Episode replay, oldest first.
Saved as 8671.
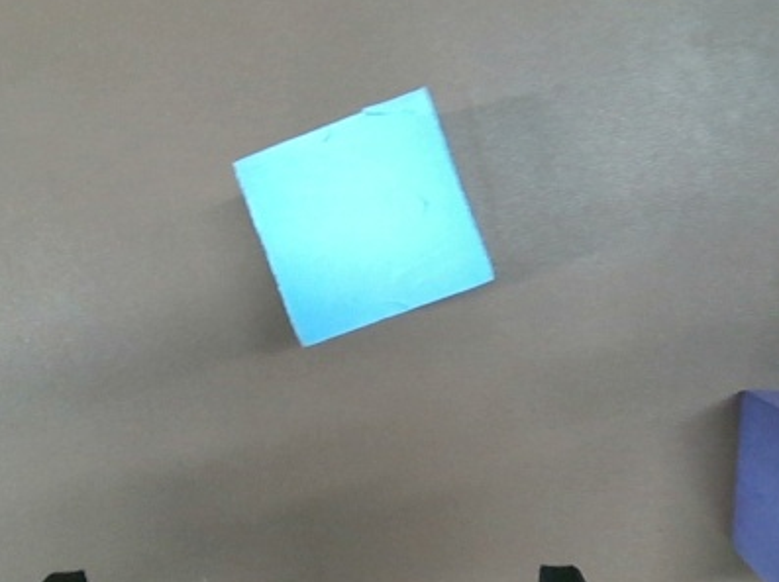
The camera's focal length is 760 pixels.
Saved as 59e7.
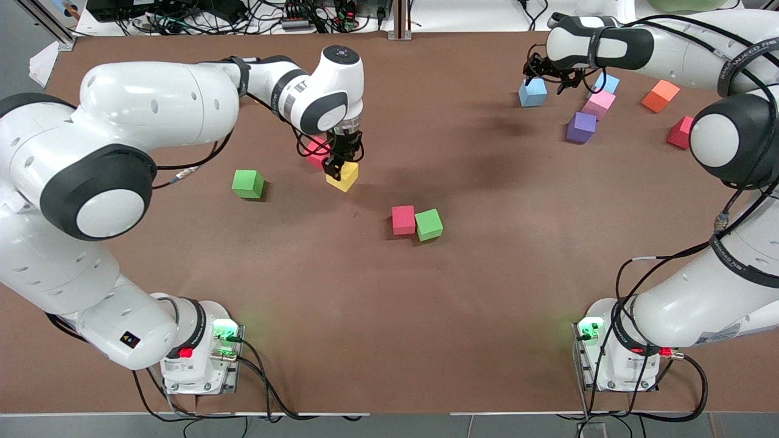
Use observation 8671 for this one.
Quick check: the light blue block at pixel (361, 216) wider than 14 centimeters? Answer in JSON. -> {"estimate": false}
